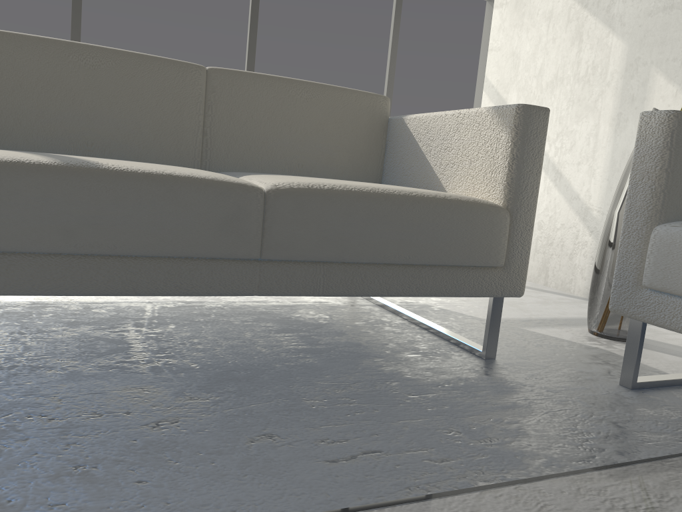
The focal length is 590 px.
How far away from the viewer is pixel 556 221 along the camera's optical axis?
2.56m

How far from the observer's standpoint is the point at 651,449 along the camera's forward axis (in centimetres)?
97

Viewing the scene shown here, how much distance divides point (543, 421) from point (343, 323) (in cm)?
66

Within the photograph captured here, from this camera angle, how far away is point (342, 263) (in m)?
1.18

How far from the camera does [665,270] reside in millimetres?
1175

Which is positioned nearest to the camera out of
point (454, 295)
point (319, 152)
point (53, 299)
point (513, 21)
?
point (454, 295)

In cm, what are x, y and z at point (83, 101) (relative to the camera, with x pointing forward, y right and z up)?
(146, -64, 38)

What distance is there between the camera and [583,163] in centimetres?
244

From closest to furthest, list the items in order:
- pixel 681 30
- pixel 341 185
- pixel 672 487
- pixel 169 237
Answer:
1. pixel 672 487
2. pixel 169 237
3. pixel 341 185
4. pixel 681 30

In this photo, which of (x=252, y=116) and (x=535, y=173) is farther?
(x=252, y=116)

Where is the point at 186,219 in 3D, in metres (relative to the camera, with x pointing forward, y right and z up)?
(1.02, -0.27, 0.06)

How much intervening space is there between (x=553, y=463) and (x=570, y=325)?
3.48ft

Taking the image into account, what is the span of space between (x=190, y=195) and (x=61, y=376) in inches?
15.3

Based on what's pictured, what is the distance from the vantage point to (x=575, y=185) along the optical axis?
247 centimetres

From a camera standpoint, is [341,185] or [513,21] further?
[513,21]

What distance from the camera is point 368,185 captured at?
123cm

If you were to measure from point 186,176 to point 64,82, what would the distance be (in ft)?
2.12

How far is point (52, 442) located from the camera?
0.80m

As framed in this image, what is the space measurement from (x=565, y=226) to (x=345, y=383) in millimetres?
1715

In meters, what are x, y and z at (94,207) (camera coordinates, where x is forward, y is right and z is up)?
(0.96, -0.40, 0.08)

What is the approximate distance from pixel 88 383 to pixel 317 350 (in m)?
0.50

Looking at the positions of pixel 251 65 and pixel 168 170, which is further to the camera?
pixel 251 65

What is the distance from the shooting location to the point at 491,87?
2993mm
